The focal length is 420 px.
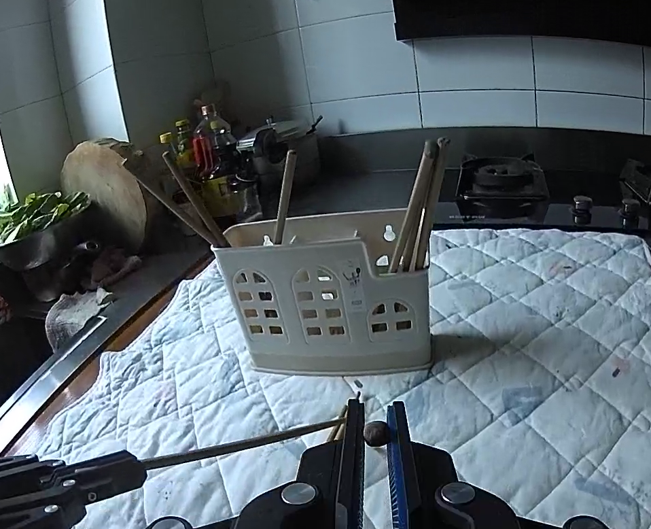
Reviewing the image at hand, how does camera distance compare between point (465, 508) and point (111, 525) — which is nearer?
point (465, 508)

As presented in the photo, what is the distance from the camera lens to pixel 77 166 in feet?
2.912

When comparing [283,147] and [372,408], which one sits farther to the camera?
[283,147]

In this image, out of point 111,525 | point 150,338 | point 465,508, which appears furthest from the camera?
point 150,338

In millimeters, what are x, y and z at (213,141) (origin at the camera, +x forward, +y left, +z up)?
(977, 279, 304)

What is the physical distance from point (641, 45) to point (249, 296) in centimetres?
112.9

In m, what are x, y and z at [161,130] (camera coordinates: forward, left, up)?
(1.081, 0.467, 0.385)

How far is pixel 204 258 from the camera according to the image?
0.862m

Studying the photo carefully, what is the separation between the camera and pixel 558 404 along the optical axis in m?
0.309

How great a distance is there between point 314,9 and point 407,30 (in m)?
0.304

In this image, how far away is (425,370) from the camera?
15.39 inches

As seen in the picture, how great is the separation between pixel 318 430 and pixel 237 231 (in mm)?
213

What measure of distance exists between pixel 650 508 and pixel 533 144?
1042mm

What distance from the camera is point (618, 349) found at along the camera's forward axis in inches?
13.66

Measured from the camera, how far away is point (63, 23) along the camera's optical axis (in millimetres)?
881

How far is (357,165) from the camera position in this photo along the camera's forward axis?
123.8cm

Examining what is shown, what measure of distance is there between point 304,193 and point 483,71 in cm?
60.4

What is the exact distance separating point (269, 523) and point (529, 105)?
1209mm

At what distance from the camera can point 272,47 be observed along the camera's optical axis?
3.898 ft

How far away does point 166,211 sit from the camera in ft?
3.141

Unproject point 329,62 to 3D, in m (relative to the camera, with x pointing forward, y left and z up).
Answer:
(1.156, -0.001, 0.606)

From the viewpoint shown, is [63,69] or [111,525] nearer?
[111,525]

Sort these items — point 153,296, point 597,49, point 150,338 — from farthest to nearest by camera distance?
1. point 597,49
2. point 153,296
3. point 150,338
